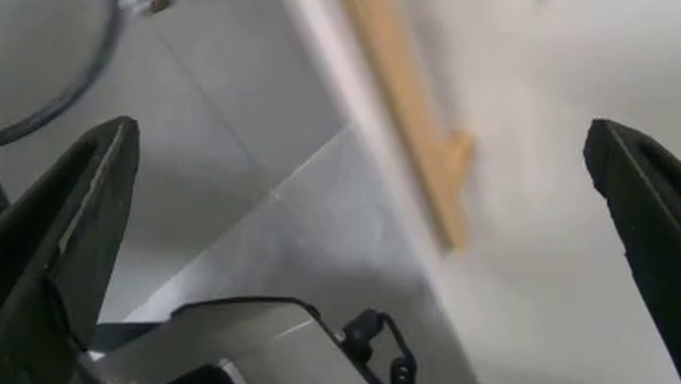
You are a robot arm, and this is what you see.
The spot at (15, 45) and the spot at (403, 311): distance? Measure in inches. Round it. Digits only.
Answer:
24
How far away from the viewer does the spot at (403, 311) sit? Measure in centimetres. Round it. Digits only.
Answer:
88
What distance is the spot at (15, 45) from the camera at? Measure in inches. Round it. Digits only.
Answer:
26
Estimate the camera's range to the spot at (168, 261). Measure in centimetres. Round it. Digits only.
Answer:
101
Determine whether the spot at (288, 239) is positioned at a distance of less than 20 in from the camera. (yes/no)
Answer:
No
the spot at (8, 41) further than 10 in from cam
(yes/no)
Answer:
Yes
